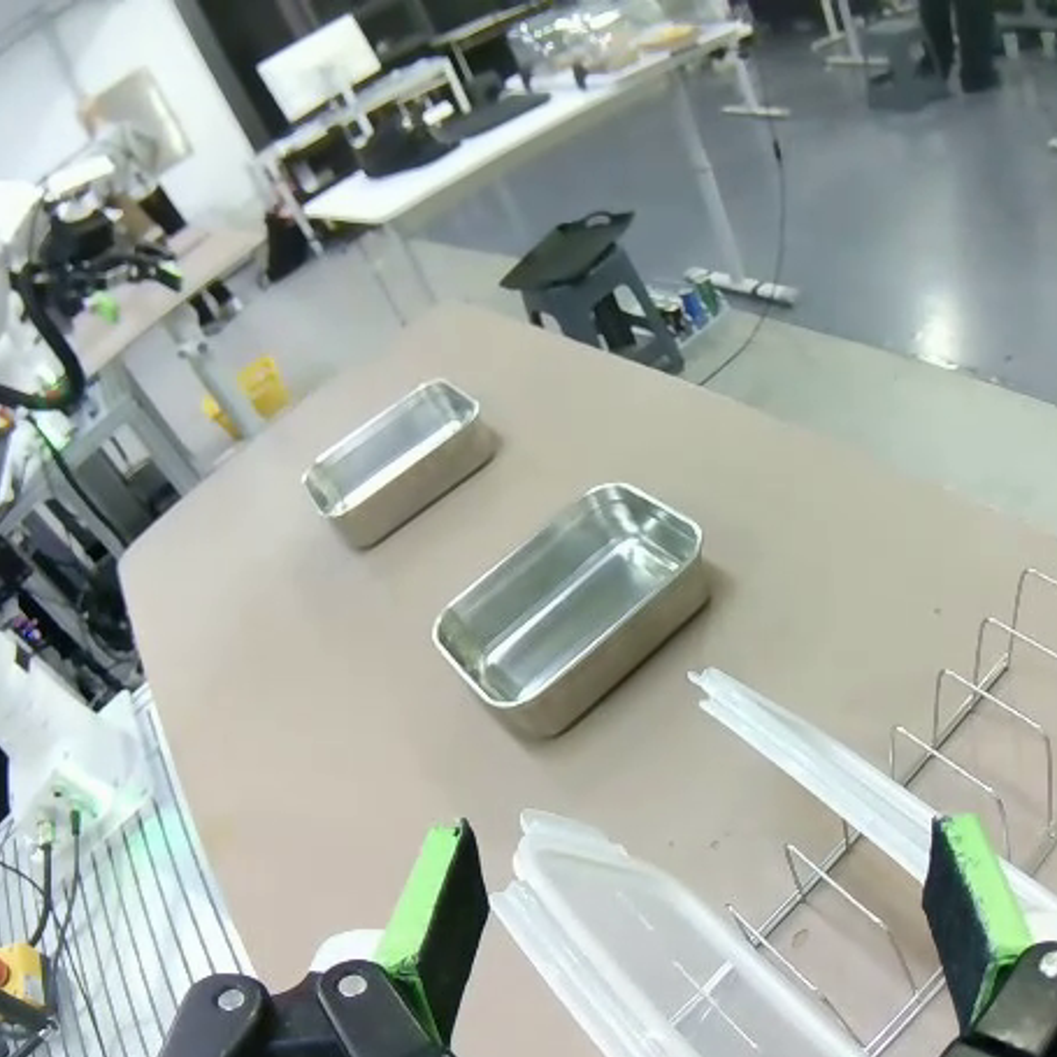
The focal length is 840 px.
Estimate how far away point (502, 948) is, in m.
0.466
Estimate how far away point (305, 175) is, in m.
4.420
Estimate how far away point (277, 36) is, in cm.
435.5
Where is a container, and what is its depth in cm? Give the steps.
Position in the image: (577, 605)
Endpoints: (478, 693), (677, 514)
Size in pixels = √((677 - 478)² + (693 - 514)²) = 268 px
Actual size ≈ 19.1 cm
Distance = focal length · actual size / size in pixels = 840 · 19.1 / 268 = 59.9 cm
